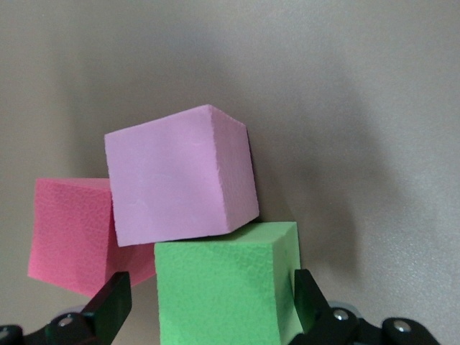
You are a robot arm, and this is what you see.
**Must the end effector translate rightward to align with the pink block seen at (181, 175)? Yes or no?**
No.

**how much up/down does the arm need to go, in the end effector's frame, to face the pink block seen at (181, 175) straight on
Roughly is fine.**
Up 6 cm.

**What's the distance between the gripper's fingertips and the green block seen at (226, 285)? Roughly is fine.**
5 cm.

